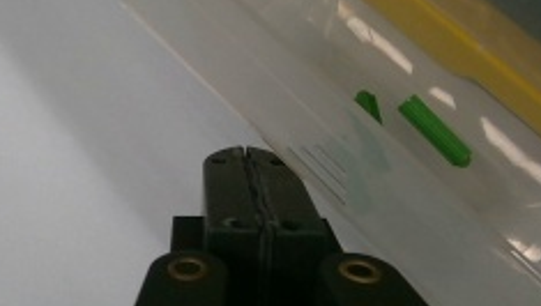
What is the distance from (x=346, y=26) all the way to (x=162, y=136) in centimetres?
8.0

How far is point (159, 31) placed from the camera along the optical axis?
0.194 metres

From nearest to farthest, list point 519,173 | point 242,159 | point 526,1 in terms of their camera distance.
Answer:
point 242,159, point 526,1, point 519,173

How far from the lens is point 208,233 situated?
0.081m

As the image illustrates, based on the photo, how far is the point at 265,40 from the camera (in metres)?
0.191

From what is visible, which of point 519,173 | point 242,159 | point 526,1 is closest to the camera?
point 242,159

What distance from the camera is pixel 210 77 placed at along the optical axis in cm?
19.0

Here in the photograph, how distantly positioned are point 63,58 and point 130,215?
2.80 inches

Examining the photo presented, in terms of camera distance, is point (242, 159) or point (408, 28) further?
point (408, 28)

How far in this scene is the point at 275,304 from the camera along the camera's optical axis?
0.268 ft

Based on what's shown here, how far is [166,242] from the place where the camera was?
0.176m

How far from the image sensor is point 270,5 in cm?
19.5

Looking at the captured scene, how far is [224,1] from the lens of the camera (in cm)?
19.6

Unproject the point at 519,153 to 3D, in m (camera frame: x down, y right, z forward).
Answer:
(0.000, 0.083, 0.183)

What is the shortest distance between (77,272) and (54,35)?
0.097 metres

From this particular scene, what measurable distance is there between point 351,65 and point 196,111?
0.059 m

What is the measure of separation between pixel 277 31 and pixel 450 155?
75 millimetres

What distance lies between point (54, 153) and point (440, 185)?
14.1 cm

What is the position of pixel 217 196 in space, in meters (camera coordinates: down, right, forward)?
(0.008, -0.010, 0.092)

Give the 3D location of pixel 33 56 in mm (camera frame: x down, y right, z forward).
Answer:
(-40, -98, 195)

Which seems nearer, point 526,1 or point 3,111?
point 526,1

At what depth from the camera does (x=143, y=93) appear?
0.189 meters
